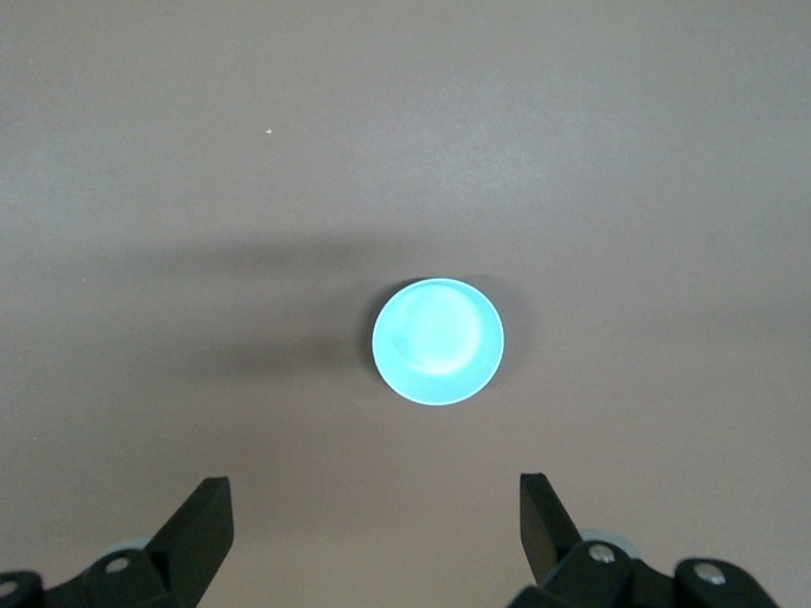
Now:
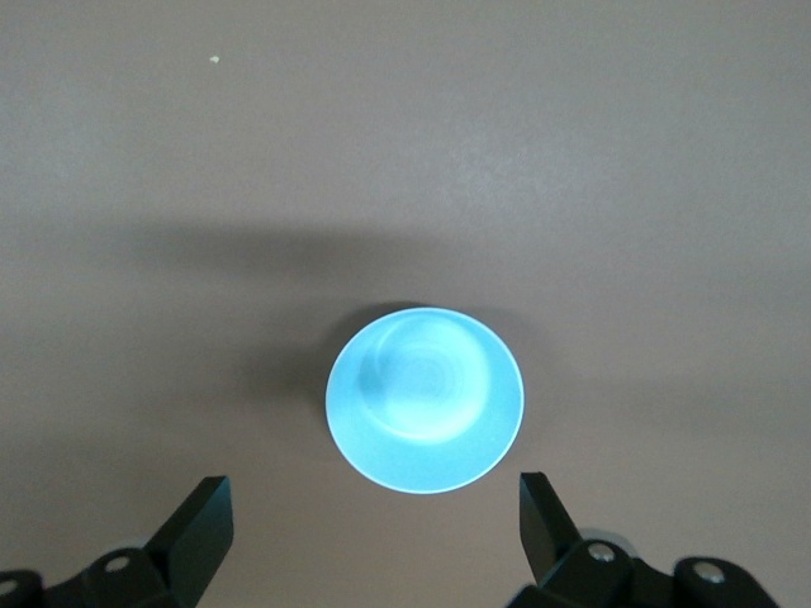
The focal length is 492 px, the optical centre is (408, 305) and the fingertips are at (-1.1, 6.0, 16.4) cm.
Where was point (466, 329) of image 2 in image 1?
[461, 292]
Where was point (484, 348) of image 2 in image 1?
[475, 304]
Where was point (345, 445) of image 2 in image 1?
[387, 377]
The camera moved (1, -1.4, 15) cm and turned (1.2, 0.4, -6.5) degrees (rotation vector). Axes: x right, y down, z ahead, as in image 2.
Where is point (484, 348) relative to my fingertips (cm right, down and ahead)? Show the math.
In image 1: (475, 304)
Lens distortion: small, but the parallax is too slight for a reliable depth
Depth by eye ≈ 32.8 cm
Right of the camera = (x - centre x) * depth / focal length = (484 - 408) * 32.8 / 492 = 5.1 cm
Down from the camera = (y - centre y) * depth / focal length = (348 - 305) * 32.8 / 492 = 2.9 cm
Offset = (right, down, depth) - fingertips = (5.1, 2.9, 32.8) - (-1.1, 6.0, 16.4) = (6.2, -3.1, 16.4) cm
If I closed now, would that point be between the fingertips? no
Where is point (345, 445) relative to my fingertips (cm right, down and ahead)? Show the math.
In image 1: (387, 377)
Lens distortion: small
Without the rotation = (387, 377) rotated by (-1.2, -0.4, 6.5) degrees = (375, 385)
Disparity in y = 385 - 445 = -60 px
Pixels from centre = 385 - 305 = 80 px
Depth = (focal length * move down - pixels from centre * move ahead) / disparity = (492 * (-1.4) - 80 * 15) / (-60) = (-688.8 - 1200) / (-60) = -1888.8 / (-60) = 31.5 cm
Right of the camera = (x - centre x) * depth / focal length = (345 - 408) * 31.5 / 492 = -4.0 cm
Down from the camera = (y - centre y) * depth / focal length = (445 - 305) * 31.5 / 492 = 9.0 cm
Offset = (right, down, depth) - fingertips = (-4.0, 9.0, 31.5) - (-1.1, 6.0, 16.4) = (-2.9, 3.0, 15.1) cm
If I closed now, would that point be between the fingertips? no
